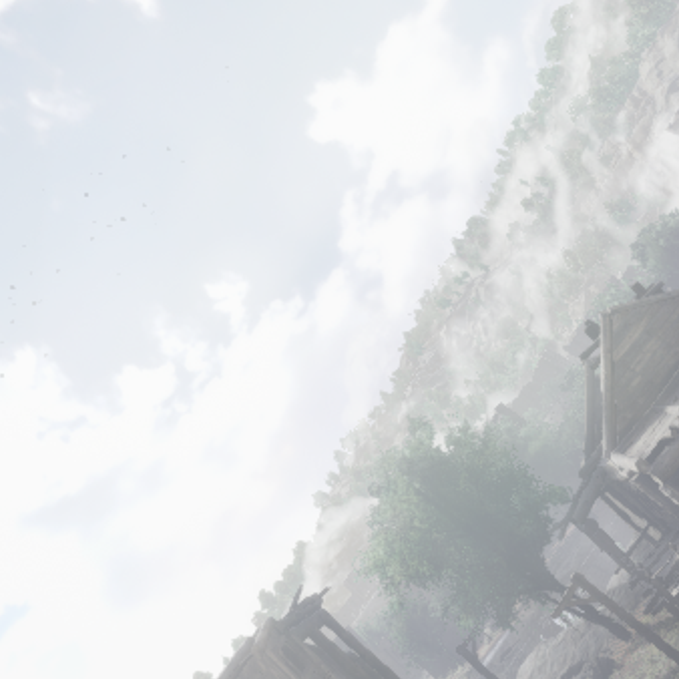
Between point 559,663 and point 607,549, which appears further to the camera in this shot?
point 559,663

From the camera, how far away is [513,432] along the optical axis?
2809 inches

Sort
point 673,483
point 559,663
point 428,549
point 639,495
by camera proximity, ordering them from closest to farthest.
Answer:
point 673,483 < point 639,495 < point 428,549 < point 559,663

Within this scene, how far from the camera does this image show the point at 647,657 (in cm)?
2875

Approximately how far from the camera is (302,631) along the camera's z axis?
25.6 metres

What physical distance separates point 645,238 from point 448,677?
172 ft

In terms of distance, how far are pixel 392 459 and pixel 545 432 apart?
128 ft

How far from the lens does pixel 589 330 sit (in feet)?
85.6

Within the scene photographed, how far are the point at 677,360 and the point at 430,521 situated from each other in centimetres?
1467

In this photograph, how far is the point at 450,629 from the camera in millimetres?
82123

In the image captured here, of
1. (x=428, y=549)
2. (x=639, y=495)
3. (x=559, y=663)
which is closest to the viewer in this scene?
(x=639, y=495)

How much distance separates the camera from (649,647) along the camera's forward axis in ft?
94.9

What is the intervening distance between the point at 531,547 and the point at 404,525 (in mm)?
6337

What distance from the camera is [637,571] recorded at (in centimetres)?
2448

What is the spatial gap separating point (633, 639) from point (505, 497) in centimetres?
765

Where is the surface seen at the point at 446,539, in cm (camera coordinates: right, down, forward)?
(496, 922, 3370)

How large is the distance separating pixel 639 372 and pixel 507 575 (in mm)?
13276

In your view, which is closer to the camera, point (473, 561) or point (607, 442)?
point (607, 442)

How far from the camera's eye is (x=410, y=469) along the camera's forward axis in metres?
34.6

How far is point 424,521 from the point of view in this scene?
34.0 m

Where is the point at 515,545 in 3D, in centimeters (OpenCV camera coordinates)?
(810, 931, 3347)

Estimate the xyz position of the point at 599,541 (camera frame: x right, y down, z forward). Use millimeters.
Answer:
(10015, 7537, 28036)
